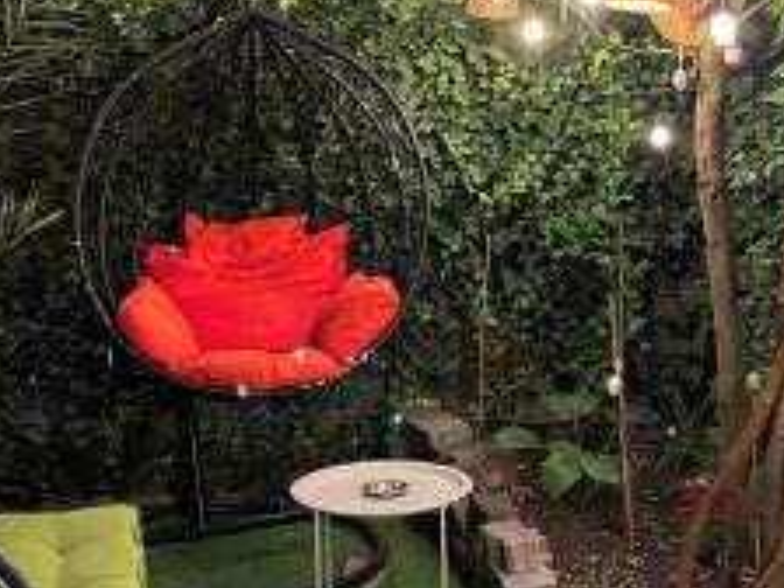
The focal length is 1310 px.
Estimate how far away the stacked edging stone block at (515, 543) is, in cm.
327.5
